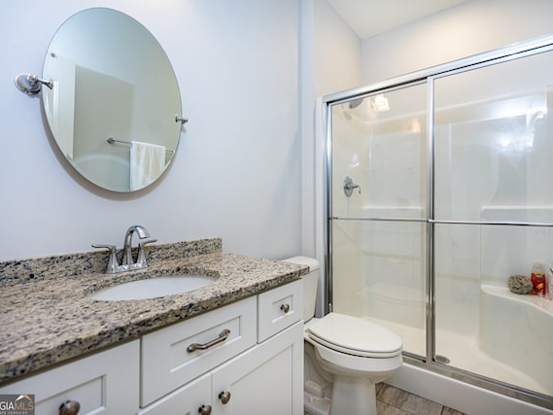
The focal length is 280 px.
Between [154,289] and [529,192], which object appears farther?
[529,192]

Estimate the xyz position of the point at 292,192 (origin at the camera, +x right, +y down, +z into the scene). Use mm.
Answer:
(105, -97, 1868)

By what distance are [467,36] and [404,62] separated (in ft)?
1.49

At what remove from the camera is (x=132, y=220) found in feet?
3.61

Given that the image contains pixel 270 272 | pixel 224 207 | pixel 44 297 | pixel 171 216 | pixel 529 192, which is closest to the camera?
pixel 44 297

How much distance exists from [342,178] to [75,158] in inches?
62.3

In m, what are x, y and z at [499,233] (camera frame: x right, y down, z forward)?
(1.51, 0.18, 1.87)

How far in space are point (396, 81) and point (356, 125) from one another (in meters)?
0.49

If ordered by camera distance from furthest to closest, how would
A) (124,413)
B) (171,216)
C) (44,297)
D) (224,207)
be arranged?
(224,207), (171,216), (44,297), (124,413)

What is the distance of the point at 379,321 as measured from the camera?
2165 millimetres

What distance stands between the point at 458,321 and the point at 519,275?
0.50 m

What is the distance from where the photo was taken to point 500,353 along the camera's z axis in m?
1.71

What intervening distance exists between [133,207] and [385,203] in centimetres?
180

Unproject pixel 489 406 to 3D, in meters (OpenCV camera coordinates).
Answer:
(1.08, 1.01, 1.40)

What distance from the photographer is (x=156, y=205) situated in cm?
117

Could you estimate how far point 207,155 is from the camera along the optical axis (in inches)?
53.4

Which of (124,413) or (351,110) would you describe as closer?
(124,413)

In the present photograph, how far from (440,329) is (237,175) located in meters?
1.76

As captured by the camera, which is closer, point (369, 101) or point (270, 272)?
point (270, 272)

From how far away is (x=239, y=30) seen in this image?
4.94ft

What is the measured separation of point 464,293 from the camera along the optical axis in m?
1.98

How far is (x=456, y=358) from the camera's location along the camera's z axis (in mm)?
1669

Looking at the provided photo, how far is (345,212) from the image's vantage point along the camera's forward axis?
2.02 m
